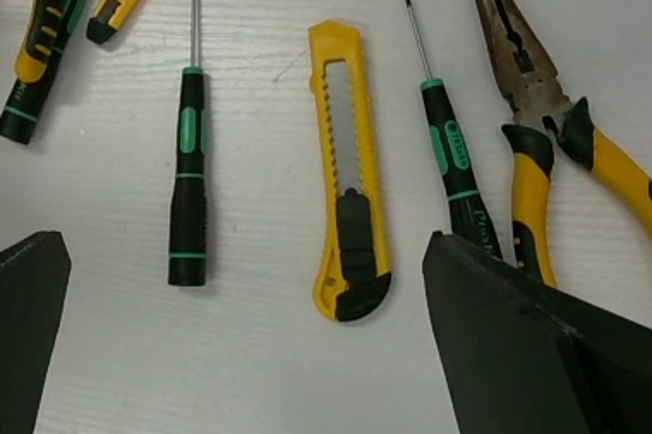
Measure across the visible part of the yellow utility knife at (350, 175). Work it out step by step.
Physical size ≈ 12.3 cm
Endpoints: (347, 26), (353, 319)
Apparent size = sqrt((353 - 347)^2 + (319 - 26)^2) = 293 px
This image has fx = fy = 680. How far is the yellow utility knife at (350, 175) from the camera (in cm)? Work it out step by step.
Depth = focal length * physical size / apparent size = 680 * 12.3 / 293 = 28.5 cm
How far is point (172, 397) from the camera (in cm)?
29.6
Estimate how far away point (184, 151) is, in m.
0.295
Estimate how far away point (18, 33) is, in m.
0.335
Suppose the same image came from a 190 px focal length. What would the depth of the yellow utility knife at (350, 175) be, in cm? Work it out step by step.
Depth = focal length * physical size / apparent size = 190 * 12.3 / 293 = 8.0 cm
